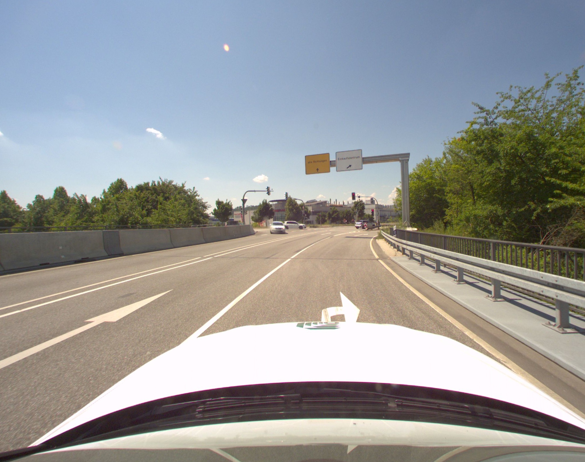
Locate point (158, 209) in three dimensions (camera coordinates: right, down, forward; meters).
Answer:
(-12.36, -2.01, 25.57)

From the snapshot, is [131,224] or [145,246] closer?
[145,246]

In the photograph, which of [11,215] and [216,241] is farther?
[11,215]

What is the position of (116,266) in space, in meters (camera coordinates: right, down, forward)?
(-6.30, 1.26, 10.08)

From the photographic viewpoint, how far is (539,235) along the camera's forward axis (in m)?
14.3

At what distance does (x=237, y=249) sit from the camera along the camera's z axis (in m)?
15.2

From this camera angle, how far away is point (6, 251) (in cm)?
902

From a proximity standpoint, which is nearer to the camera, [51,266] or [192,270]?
[192,270]

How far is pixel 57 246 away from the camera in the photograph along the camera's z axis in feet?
34.3

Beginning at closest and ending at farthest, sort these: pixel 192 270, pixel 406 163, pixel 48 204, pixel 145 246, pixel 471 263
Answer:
pixel 471 263, pixel 192 270, pixel 145 246, pixel 406 163, pixel 48 204

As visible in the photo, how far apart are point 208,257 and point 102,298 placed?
6144 millimetres

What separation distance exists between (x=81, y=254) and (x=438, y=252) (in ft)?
43.2

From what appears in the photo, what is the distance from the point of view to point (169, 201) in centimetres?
3010

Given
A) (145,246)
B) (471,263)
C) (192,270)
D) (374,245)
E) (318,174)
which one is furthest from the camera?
(318,174)

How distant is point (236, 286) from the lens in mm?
6534

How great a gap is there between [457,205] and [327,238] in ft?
36.9

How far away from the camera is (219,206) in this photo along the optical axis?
74290 mm

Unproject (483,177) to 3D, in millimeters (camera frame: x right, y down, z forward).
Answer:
(10716, -2963, 13687)

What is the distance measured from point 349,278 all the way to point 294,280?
5.01 feet

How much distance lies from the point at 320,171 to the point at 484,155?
15.5 metres

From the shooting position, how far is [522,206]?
41.7 ft

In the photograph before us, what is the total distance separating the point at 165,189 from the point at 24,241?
22.6 m

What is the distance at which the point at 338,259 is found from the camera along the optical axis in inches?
431
